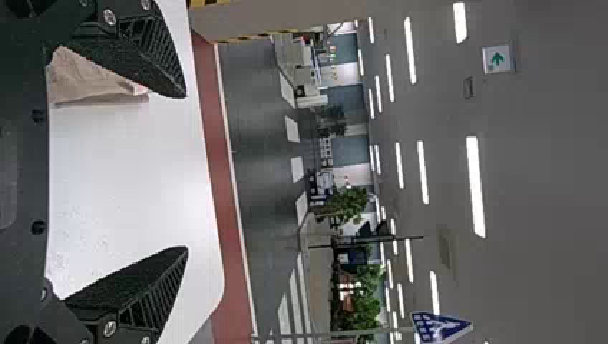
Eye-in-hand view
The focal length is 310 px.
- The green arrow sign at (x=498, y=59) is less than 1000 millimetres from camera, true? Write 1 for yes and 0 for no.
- 0
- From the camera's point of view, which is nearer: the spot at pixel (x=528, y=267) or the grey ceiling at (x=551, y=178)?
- The grey ceiling at (x=551, y=178).
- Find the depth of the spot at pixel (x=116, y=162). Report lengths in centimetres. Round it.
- 33 centimetres.
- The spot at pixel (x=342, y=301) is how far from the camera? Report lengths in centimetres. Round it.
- 943 centimetres.
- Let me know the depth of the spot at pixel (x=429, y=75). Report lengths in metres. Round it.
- 5.20 metres.
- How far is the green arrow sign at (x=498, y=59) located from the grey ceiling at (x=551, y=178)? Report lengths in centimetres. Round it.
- 111 centimetres.
